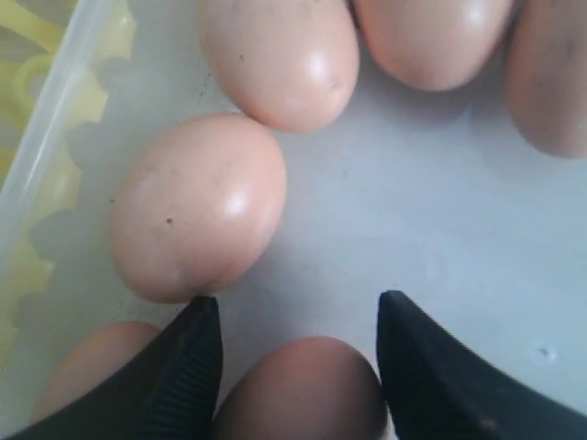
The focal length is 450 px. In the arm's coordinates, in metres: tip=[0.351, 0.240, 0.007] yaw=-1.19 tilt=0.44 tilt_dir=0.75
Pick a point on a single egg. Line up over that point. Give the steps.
Single egg: pixel (303, 390)
Spot straight below the gripper: (298, 329)
Gap right in the image ≈ 0.005 m
Gap up in the image ≈ -0.007 m
Image right, in the arm's axes = (cos(yaw), sin(yaw)) = (cos(-1.19), sin(-1.19)) = (0.372, -0.928)
Image up, in the arm's axes = (-sin(yaw), cos(yaw)) = (0.928, 0.372)
Move = gap right × image right + gap up × image up = 0.005 × (0.372, -0.928) + (-0.007) × (0.928, 0.372) = (-0.005, -0.007) m
Goal = tip + move = (0.351, 0.240) + (-0.005, -0.007) = (0.346, 0.233) m
Length of the move = √((-0.005)² + (-0.007)²) = 0.009 m
Lined up before moving (within 0.02 m)? 0.009 < 0.02, so yes
